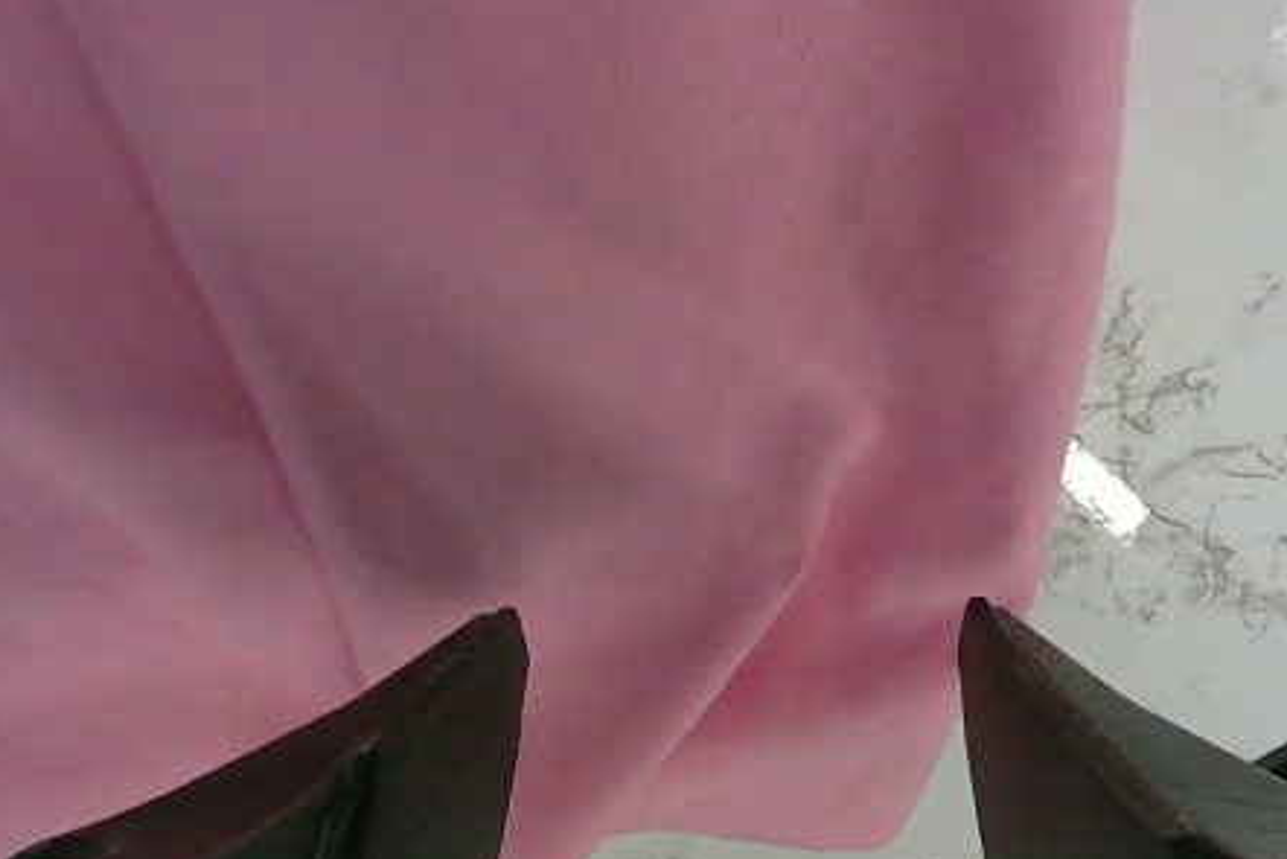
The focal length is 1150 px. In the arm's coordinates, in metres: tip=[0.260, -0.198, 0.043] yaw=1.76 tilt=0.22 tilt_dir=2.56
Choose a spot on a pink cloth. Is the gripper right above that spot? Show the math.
Pink cloth: pixel (371, 211)
Where the gripper would land: (715, 522)
Offset right in the image ≈ -0.037 m
Offset up in the image ≈ 0.052 m
Image right, in the arm's axes = (cos(yaw), sin(yaw)) = (cos(1.76), sin(1.76)) = (-0.188, 0.982)
Image up, in the arm's axes = (-sin(yaw), cos(yaw)) = (-0.982, -0.188)
Move = offset right × image right + offset up × image up = -0.037 × (-0.188, 0.982) + 0.052 × (-0.982, -0.188) = (-0.044, -0.046) m
Target = tip + move = (0.260, -0.198) + (-0.044, -0.046) = (0.216, -0.244) m
Length of the move = √((-0.044)² + (-0.046)²) = 0.064 m
Lined up (within 0.02 m)? 0.064 ≥ 0.02, so no
